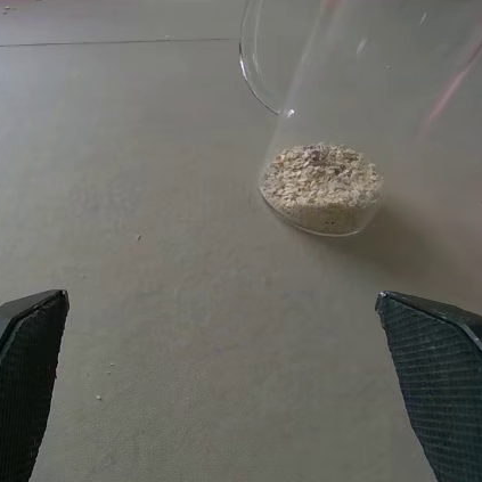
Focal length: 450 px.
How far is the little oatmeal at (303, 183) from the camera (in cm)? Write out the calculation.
True span ≈ 5.9 cm
Edge pixels: (262, 173), (378, 202)
Span in pixels = √((378 - 262)² + (202 - 173)²) = 120 px
Distance from the camera = focal length · true span / span in pixels = 450 · 5.9 / 120 = 22.1 cm
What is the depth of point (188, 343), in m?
0.164
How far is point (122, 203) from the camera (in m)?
0.204
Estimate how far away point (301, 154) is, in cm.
24.2
